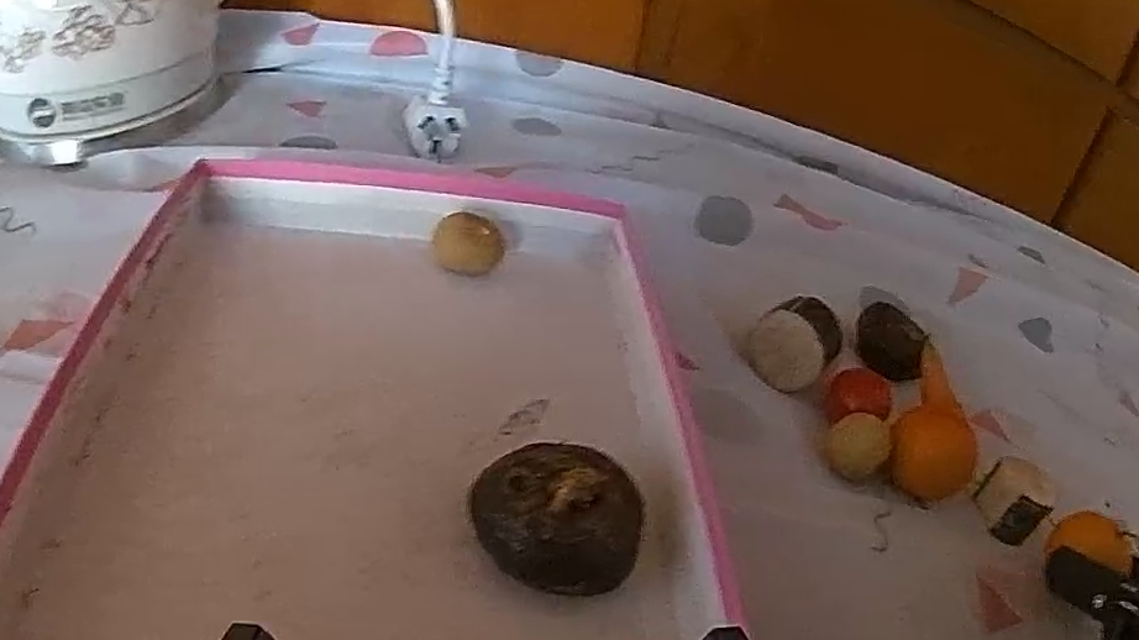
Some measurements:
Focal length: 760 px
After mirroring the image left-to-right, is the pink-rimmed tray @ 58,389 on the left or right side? right
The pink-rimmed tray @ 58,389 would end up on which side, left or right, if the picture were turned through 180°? right
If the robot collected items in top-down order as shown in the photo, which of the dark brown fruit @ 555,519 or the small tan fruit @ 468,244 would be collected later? the dark brown fruit
